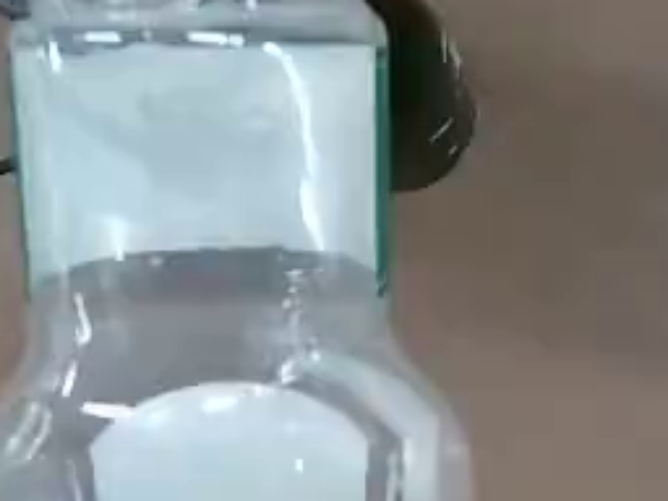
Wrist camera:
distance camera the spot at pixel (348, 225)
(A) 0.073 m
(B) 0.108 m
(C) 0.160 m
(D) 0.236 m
B
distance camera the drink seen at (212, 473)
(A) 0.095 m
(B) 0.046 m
A
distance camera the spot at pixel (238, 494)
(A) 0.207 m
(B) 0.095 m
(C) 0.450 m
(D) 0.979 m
B
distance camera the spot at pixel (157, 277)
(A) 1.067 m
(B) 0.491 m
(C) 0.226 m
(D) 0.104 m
D
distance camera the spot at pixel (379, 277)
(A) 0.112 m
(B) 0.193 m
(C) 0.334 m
A
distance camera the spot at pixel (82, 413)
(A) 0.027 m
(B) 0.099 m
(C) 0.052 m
B
